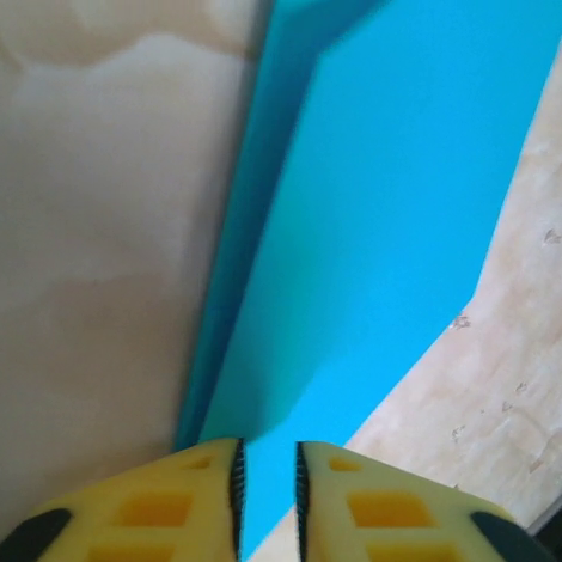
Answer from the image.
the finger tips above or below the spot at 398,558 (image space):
above
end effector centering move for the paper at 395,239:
right by 2.8 cm, up by 3.6 cm
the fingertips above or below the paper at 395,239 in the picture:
below
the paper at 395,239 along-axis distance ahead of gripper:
3.2 cm
